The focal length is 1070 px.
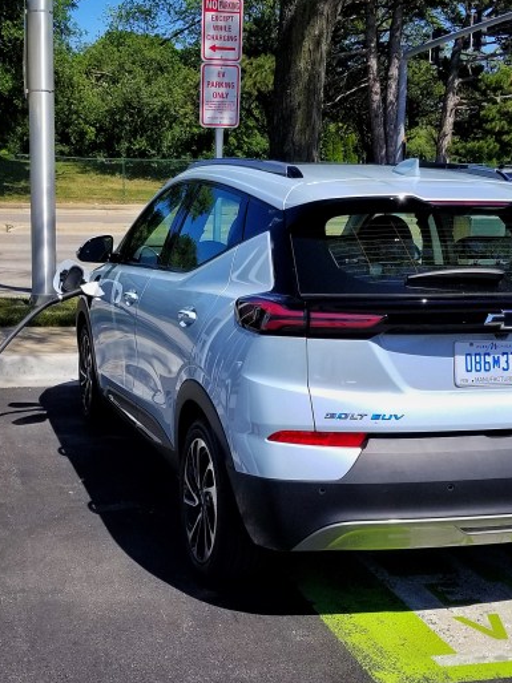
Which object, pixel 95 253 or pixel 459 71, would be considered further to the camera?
pixel 459 71

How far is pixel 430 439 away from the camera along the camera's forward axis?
380 cm

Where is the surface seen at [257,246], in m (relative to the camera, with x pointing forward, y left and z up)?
(4.15, 0.00, 0.37)

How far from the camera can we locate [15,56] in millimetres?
37833

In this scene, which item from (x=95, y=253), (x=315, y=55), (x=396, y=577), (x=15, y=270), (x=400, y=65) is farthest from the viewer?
(x=400, y=65)

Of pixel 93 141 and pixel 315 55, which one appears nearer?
pixel 315 55

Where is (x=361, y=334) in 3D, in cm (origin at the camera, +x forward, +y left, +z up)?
(372, -36, 2)

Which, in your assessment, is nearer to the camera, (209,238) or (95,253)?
(209,238)

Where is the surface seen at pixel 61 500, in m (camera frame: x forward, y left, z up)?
(5.52, 1.02, -0.84)

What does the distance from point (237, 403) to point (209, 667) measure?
37.4 inches

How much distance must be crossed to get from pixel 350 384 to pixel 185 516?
125cm

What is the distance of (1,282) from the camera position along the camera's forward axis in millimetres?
15014

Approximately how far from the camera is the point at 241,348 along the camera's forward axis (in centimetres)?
395

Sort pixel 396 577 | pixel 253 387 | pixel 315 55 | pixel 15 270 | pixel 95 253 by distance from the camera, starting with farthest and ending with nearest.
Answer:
1. pixel 15 270
2. pixel 315 55
3. pixel 95 253
4. pixel 396 577
5. pixel 253 387

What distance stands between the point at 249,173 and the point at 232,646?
2.09m

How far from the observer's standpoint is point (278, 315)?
147 inches

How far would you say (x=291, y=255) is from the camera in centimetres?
393

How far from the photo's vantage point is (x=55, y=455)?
6348mm

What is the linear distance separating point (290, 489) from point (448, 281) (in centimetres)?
93

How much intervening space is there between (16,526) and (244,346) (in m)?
1.84

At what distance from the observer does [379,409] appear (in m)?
3.73

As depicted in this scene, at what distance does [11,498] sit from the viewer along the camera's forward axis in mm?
5505

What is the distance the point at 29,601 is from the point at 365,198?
2066 mm
